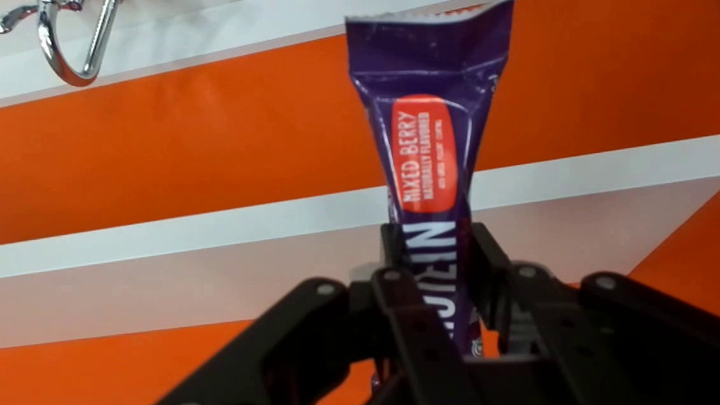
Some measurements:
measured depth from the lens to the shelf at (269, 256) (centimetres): 32
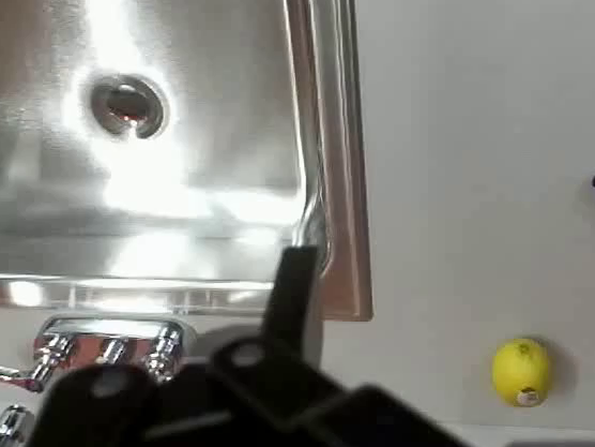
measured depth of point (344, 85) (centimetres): 57
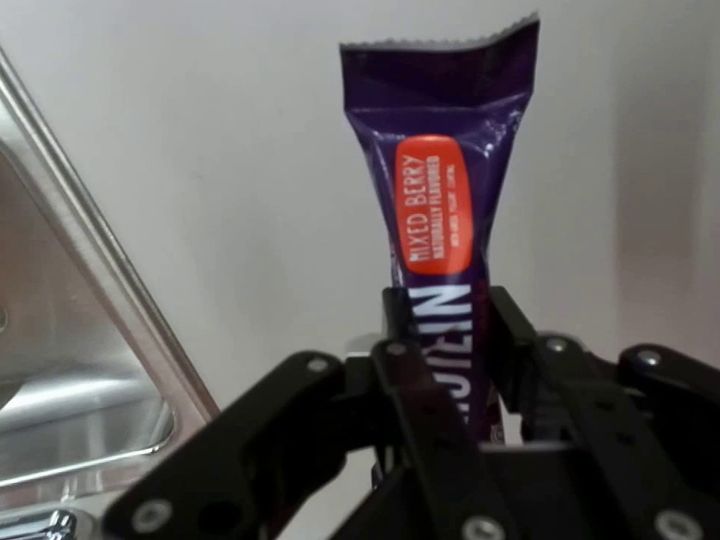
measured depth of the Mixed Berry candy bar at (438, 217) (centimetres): 15
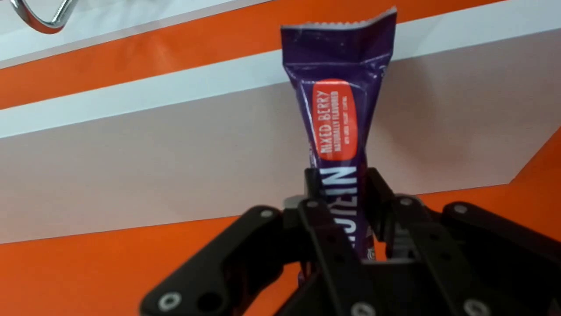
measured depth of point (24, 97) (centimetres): 61
